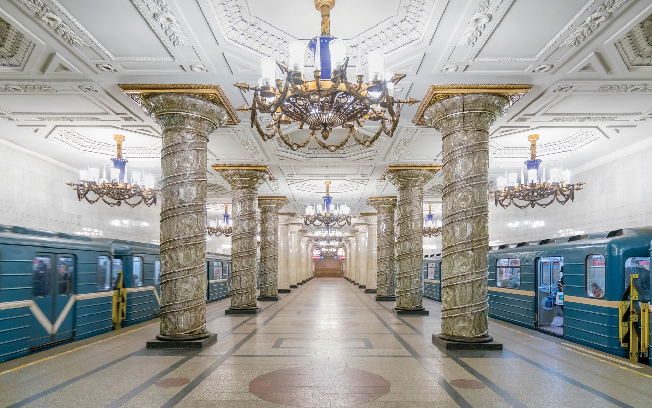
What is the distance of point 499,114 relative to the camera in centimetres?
740

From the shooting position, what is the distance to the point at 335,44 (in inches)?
175

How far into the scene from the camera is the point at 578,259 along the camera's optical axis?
796 cm

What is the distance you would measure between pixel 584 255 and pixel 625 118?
2.97m

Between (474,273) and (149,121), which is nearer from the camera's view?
(474,273)

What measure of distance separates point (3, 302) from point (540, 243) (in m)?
10.7

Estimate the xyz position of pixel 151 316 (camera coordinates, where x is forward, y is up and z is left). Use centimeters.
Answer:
(1144, -317, 492)

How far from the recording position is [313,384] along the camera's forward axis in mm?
5277

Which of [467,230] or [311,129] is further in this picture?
[467,230]

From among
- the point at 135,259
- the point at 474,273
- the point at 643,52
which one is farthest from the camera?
the point at 135,259

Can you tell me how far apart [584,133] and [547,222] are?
16.7 ft

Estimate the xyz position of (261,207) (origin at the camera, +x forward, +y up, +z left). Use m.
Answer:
(18.17, -0.17, 2.89)

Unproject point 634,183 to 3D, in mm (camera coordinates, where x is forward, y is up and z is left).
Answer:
(9984, 496, -7580)

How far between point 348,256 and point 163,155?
136 feet

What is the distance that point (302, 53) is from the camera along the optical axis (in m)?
4.41

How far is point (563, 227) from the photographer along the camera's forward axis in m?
13.1

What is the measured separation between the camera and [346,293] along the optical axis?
75.7 feet

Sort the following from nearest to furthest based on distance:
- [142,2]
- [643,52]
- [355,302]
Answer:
[142,2]
[643,52]
[355,302]

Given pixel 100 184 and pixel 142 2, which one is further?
pixel 100 184

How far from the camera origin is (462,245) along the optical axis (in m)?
7.17

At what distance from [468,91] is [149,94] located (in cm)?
552

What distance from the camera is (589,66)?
6133 millimetres

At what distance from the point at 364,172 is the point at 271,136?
29.0 ft
